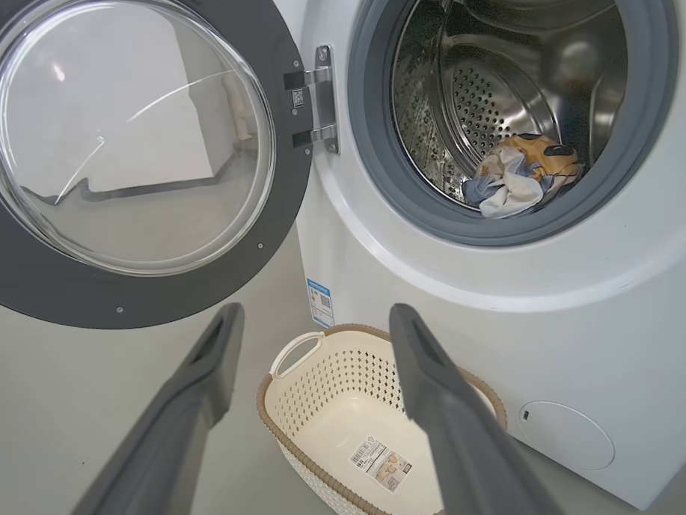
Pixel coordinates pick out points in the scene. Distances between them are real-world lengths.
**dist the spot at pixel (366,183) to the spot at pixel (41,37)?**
About 391 millimetres

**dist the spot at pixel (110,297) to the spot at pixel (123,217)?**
About 98 millimetres

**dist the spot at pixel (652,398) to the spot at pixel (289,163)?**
About 470 millimetres

